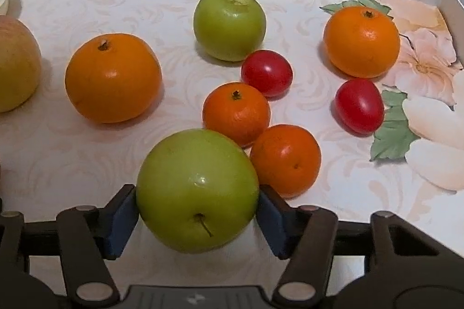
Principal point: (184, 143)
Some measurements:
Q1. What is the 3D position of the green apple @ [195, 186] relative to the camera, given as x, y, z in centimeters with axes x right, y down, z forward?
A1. (0.1, 2.6, 11.6)

